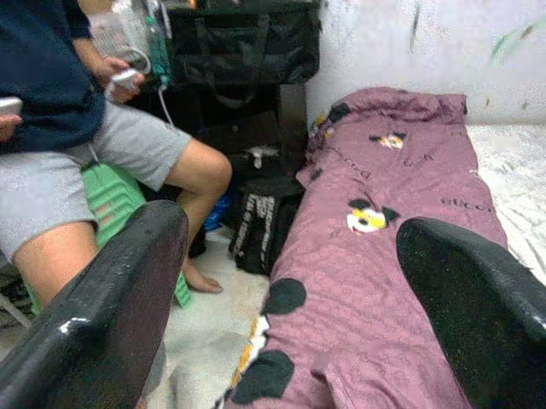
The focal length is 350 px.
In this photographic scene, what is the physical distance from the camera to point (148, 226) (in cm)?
8.0

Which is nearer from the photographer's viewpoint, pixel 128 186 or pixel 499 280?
pixel 499 280

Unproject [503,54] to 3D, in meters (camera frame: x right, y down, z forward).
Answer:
(0.800, -0.518, 1.201)

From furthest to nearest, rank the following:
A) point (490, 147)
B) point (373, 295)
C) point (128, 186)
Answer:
point (490, 147), point (128, 186), point (373, 295)

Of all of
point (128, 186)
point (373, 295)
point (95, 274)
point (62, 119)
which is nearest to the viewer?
point (95, 274)

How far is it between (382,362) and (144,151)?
74.8 centimetres

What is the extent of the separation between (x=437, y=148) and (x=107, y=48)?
120.4cm

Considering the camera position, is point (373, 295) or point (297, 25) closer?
point (373, 295)

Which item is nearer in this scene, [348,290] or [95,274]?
[95,274]

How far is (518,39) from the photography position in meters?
1.17

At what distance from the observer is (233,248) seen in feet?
4.33

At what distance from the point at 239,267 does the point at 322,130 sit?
0.63 m

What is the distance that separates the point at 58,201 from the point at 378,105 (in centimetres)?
109.4

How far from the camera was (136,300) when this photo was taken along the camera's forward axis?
65 millimetres

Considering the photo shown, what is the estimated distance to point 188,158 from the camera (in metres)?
0.93

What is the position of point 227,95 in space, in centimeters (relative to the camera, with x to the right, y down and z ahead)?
(-14.8, -34.3, 109.2)

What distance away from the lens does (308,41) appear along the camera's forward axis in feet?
3.31

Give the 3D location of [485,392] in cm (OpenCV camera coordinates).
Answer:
(4.2, 3.8, 6.8)

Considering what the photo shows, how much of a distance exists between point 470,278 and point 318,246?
2.130ft

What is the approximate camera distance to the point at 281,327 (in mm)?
543

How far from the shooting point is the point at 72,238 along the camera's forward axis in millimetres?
649

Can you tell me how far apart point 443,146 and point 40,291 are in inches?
42.93

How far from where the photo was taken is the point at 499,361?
0.06 meters
